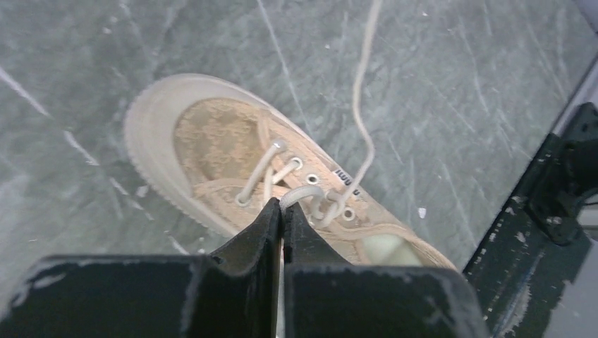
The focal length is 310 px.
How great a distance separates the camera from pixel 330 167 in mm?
206

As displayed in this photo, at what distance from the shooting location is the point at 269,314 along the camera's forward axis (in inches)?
3.07

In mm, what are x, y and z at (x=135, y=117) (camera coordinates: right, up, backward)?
(-96, 32, -179)

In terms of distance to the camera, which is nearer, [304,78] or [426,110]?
[304,78]

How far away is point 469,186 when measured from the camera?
0.317m

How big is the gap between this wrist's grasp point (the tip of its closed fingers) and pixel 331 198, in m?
0.052

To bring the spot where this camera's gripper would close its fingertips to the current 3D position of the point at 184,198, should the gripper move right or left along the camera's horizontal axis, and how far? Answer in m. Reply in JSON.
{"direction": "left", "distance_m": 0.063}

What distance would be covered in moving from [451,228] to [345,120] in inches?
6.00

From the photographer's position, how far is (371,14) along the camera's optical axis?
307mm

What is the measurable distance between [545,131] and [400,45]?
224 mm

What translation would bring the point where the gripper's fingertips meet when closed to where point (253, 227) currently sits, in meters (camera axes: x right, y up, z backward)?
(-0.010, -0.002, 0.041)

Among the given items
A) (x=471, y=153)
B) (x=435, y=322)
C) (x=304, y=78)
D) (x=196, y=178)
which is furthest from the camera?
(x=471, y=153)

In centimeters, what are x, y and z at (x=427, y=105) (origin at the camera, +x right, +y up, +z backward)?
(13.4, 6.8, -31.5)

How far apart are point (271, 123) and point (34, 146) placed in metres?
0.156

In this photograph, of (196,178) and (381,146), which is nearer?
(196,178)

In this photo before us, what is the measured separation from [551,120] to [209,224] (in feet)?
1.407

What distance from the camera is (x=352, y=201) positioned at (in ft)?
0.649

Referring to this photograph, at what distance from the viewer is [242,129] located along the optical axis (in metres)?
0.211

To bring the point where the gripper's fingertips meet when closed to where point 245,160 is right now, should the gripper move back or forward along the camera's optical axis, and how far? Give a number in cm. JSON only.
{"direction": "forward", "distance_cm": 6.0}

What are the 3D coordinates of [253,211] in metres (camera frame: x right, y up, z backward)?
(-0.028, -0.025, -0.188)

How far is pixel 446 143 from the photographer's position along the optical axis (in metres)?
0.315

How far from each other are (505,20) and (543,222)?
0.252 m

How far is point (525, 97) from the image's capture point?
0.369 m

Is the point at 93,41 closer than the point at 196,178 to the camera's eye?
No

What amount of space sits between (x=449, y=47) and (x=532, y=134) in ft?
0.492

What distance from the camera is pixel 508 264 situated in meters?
0.318

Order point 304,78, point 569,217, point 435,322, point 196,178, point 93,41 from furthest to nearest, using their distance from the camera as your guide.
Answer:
point 569,217
point 304,78
point 93,41
point 196,178
point 435,322
